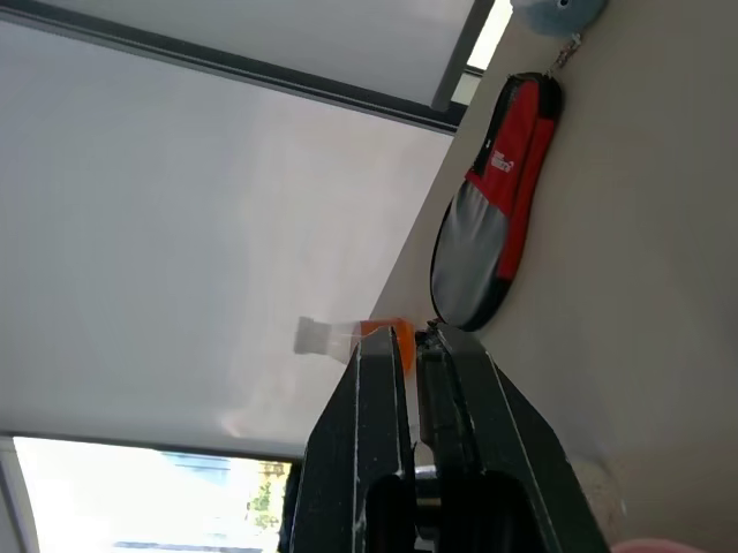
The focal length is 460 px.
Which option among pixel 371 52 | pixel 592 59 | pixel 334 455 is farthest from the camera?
pixel 371 52

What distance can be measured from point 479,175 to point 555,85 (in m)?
0.13

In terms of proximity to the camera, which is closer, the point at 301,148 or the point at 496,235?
the point at 496,235

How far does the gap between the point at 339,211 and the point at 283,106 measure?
250 mm

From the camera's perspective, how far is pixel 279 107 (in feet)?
2.70

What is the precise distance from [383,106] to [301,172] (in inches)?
8.39

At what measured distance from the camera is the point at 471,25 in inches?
28.19

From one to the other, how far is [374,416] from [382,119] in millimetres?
833

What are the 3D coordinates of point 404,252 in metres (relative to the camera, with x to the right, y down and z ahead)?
(0.069, -0.041, 0.778)

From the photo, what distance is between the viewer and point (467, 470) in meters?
0.06

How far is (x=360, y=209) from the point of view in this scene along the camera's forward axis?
978 mm

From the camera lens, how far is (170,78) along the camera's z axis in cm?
77.5

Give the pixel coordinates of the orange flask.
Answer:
(359, 336)

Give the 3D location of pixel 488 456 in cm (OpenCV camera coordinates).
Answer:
(1.7, 2.4, 6.1)

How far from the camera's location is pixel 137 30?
2.382ft

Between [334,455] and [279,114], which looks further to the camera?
[279,114]

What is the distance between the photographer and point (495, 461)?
0.197 ft

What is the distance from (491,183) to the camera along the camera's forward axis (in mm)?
460
